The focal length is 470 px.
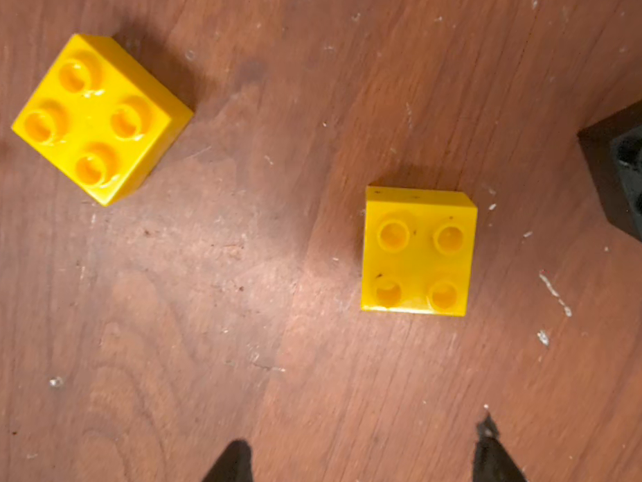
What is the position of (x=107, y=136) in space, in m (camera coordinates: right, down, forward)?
(-0.056, -0.027, 0.131)

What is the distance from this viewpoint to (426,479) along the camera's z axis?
7.00 inches

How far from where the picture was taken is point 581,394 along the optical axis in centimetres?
16.1

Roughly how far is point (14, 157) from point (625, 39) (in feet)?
0.625

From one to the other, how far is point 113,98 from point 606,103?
14.2cm

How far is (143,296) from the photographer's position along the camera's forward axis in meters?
0.166

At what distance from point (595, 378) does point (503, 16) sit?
12.0 cm

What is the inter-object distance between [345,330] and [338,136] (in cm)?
6.2

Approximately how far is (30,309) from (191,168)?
0.074m

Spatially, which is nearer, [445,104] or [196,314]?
[445,104]

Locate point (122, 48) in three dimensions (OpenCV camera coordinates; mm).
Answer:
(-57, -52, 140)

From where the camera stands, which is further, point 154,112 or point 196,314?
point 196,314

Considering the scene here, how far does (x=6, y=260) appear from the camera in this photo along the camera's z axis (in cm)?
16.7

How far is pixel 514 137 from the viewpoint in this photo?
138 millimetres

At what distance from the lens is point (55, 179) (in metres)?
0.157

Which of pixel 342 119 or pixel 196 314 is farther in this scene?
pixel 196 314

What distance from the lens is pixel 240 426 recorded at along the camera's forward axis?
17.8 centimetres

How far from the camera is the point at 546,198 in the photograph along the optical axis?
0.142 metres

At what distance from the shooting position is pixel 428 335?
0.525 ft

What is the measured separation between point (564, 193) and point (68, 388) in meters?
0.181

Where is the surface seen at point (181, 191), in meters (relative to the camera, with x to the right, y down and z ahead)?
(-0.043, -0.015, 0.154)
